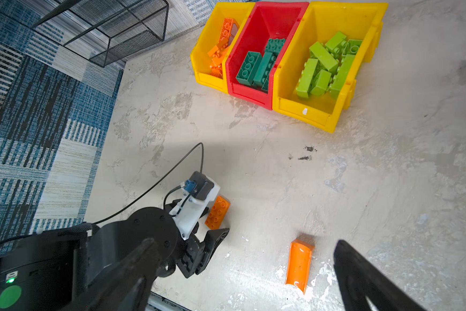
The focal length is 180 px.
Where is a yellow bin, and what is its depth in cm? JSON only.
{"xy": [354, 19], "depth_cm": 29.1}
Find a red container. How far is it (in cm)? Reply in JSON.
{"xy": [274, 19], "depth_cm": 38.3}
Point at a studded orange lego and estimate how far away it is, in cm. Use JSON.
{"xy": [217, 214], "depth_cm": 37.6}
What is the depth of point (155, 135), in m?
0.554
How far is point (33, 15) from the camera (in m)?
0.582
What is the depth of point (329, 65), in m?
0.318
